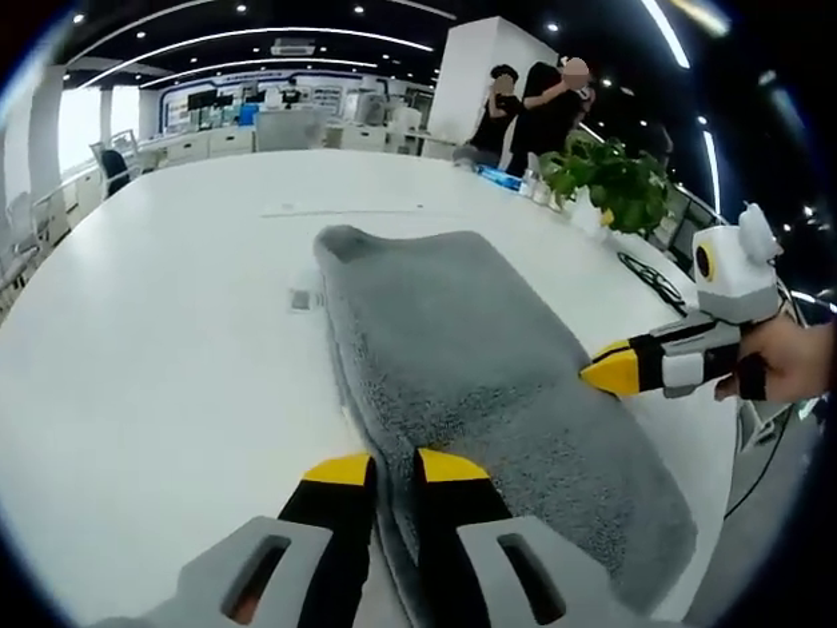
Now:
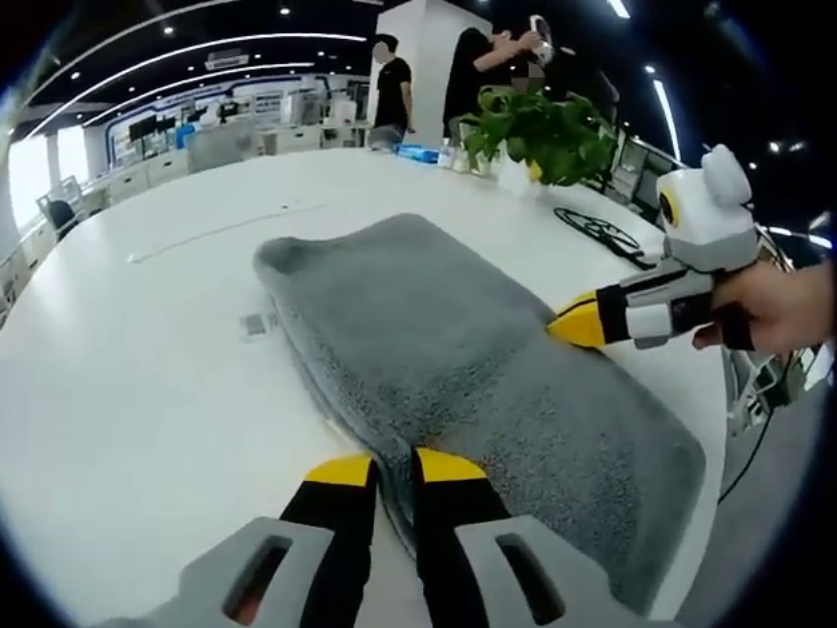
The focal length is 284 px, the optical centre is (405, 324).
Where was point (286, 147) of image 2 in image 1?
[350, 143]
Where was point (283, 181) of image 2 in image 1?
[395, 180]
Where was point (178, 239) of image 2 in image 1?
[312, 209]
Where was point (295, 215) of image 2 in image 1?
[433, 218]
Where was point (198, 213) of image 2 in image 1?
[319, 189]
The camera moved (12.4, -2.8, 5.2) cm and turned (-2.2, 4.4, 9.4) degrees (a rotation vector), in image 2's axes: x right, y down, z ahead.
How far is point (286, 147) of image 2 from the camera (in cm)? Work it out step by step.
Match in image 1: (350, 143)
Lens distortion: too large to triangulate
Estimated depth ≈ 197.9 cm
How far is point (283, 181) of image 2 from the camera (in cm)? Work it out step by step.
Match in image 1: (395, 180)
Lens distortion: too large to triangulate
Estimated depth ≈ 46.1 cm
